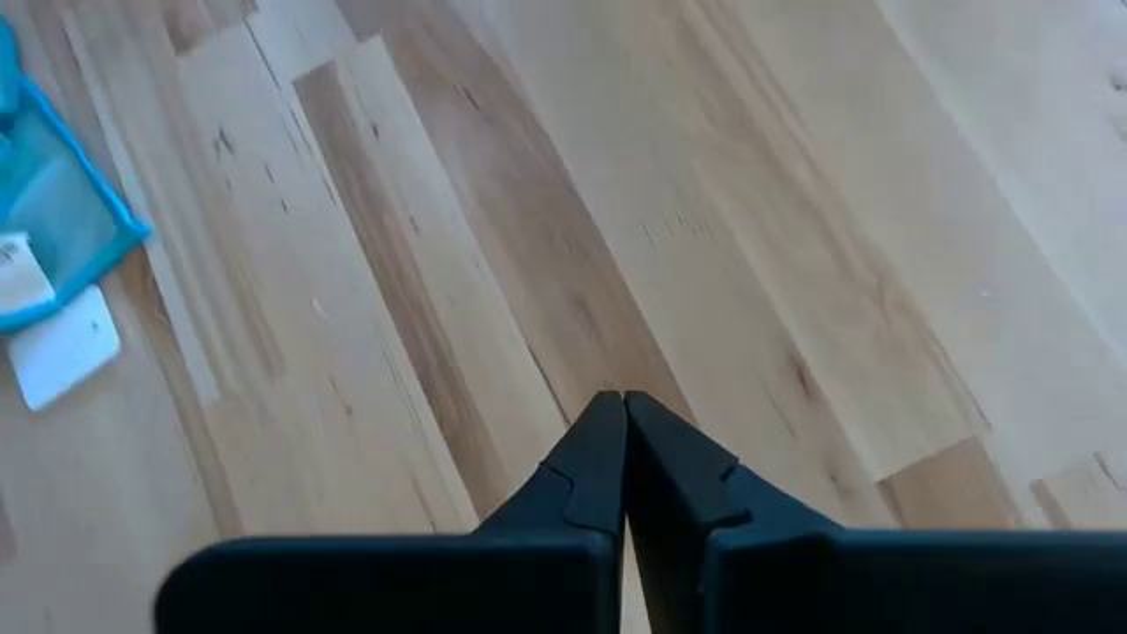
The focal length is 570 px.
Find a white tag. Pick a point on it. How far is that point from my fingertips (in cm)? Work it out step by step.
Where the fingertips would meet: pixel (630, 416), depth ≈ 10.9 cm
White tag: pixel (25, 287), depth ≈ 24.1 cm
Forward = object depth - fingertip depth = 24.1 - 10.9 = 13.2 cm
Right of the fingertips ≈ -24.6 cm
Down from the fingertips ≈ -3.2 cm
Straight-line distance = √(forward² + right² + down²) = √(13.2² + (-24.6)² + (-3.2)²) = 28.1 cm
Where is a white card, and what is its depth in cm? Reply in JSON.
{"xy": [60, 351], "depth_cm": 24.0}
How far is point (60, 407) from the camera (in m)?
0.24
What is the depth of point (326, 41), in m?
0.25
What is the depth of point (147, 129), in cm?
25.1
